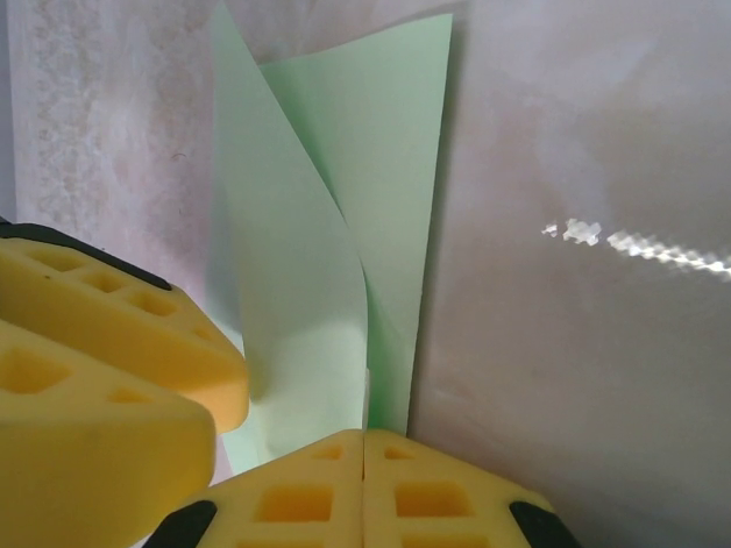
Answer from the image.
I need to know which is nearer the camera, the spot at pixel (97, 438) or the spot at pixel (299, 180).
The spot at pixel (97, 438), by the look of it.
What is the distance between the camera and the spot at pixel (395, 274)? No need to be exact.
92 mm, roughly.
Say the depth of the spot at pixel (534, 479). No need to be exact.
Around 73 mm.
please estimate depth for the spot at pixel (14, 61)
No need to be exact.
It's about 455 mm away.
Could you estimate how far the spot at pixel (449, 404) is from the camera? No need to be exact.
The spot at pixel (449, 404) sits about 84 mm away.
